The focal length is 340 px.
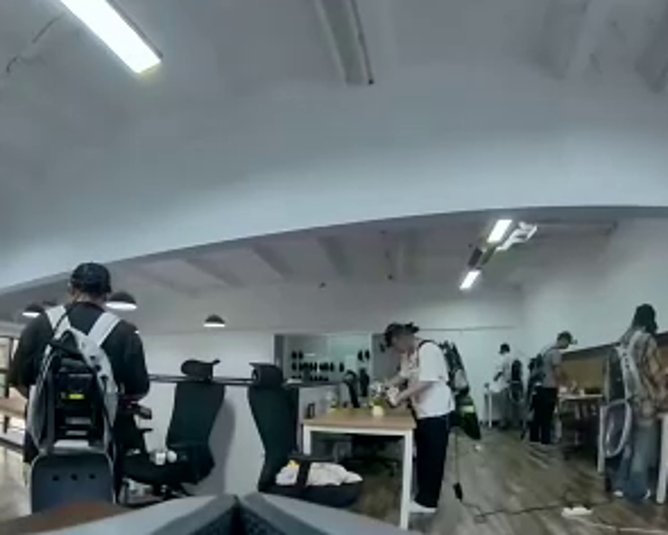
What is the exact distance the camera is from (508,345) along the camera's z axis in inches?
208.22

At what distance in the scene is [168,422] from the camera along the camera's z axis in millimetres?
2234

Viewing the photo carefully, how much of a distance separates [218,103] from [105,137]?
56.83 inches

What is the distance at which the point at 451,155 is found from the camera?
252.2 cm

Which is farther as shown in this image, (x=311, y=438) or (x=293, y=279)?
(x=293, y=279)

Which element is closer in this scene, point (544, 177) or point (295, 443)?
point (295, 443)

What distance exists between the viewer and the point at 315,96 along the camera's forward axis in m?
2.901

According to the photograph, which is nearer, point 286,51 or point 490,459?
point 286,51

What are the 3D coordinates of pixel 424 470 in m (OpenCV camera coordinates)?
(0.803, 1.587, 2.507)

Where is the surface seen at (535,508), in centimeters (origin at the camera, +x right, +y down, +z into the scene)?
(177.8, 185.2, 232.1)

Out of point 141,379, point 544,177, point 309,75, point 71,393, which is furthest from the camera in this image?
point 309,75

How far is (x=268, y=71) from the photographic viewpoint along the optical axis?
2.818 metres

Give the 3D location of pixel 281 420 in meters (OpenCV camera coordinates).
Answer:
(-0.295, 0.941, 1.955)

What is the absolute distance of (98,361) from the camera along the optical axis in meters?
1.054

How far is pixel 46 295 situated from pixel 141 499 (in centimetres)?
533.8

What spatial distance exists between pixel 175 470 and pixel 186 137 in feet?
9.768

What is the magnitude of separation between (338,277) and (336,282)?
79 mm

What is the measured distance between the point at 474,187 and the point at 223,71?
7.311 ft

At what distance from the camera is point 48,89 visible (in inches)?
96.21

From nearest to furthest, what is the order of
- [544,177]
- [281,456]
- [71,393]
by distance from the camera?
[71,393] < [281,456] < [544,177]

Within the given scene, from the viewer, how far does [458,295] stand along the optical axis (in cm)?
530.3

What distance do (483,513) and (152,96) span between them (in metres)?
4.670

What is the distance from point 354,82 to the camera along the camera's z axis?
9.369 feet
